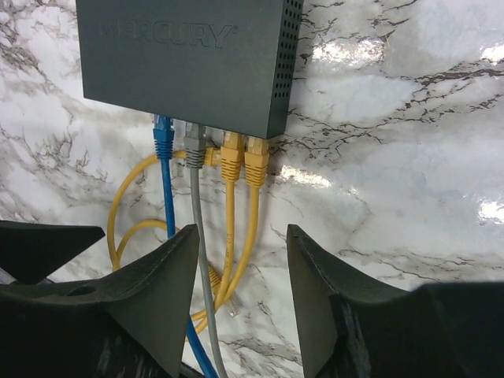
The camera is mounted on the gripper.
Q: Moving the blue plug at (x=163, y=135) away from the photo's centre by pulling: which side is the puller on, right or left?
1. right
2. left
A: 2. left
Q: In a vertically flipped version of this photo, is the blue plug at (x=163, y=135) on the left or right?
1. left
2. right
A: 1. left
